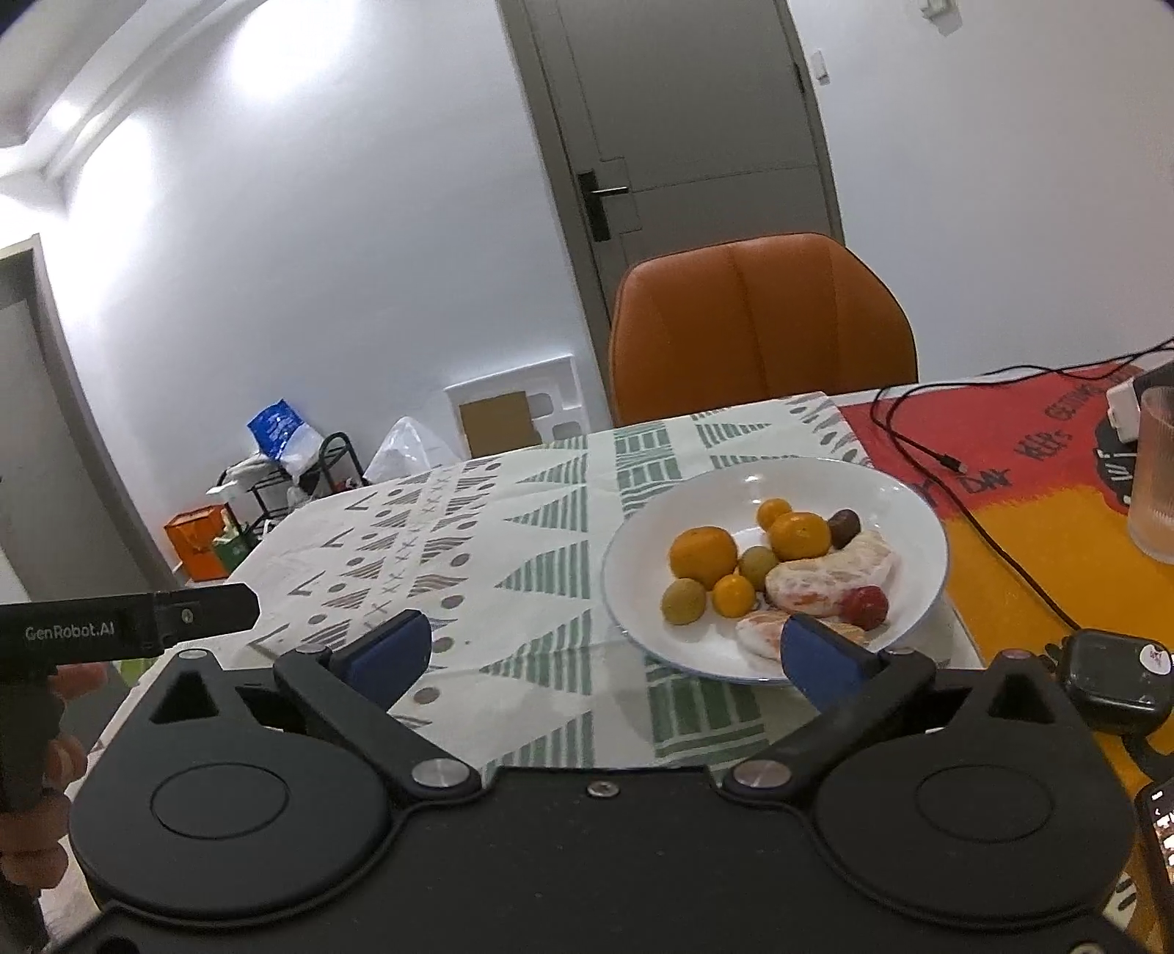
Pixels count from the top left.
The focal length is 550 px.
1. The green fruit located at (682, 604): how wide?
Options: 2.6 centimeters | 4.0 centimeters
2.6 centimeters
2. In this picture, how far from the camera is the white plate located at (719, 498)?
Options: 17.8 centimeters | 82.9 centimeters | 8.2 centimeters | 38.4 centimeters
38.4 centimeters
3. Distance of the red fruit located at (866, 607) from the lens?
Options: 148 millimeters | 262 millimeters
262 millimeters
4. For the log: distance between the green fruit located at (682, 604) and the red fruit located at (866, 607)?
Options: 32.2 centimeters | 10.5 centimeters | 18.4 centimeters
10.5 centimeters
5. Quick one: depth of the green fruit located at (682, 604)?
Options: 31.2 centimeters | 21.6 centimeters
31.2 centimeters
